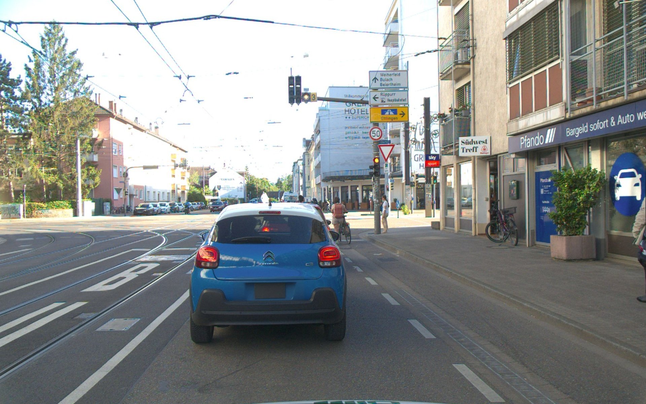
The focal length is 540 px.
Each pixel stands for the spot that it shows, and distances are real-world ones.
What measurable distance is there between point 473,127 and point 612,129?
8756 mm

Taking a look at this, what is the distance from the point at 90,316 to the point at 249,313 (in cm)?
301

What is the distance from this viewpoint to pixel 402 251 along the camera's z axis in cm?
1564

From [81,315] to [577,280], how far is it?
24.9 feet

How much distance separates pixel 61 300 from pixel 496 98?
1354 centimetres

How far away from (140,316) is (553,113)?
9.74m

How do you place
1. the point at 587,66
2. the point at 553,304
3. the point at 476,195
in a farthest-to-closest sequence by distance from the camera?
the point at 476,195
the point at 587,66
the point at 553,304

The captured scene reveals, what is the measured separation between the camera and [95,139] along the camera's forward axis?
206ft

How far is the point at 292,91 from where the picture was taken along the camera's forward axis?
22985 millimetres

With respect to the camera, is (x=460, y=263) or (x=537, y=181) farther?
(x=537, y=181)

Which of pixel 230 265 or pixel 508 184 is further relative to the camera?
pixel 508 184

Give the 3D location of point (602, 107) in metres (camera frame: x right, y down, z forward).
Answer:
(5.29, -1.68, 10.48)

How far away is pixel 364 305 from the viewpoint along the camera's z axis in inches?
320

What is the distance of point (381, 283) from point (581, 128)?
5357 millimetres

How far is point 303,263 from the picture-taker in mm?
5607

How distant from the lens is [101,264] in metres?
13.0

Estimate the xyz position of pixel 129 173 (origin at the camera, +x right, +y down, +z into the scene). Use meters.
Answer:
(-27.65, -3.29, 75.45)

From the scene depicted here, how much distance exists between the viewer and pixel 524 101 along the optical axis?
1392 centimetres

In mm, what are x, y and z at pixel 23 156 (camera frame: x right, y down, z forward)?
(-37680, -5023, 67033)

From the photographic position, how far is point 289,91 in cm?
2296

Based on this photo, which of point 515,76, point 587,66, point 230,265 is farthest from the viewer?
point 515,76

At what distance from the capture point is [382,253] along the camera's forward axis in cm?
1613

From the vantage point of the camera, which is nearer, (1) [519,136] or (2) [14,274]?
(2) [14,274]
